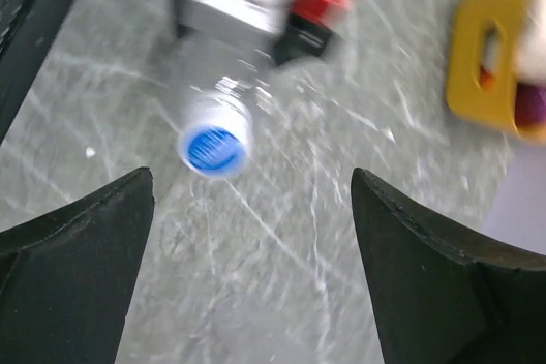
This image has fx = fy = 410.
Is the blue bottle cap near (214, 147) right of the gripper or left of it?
left
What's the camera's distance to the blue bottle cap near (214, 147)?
6.9 inches
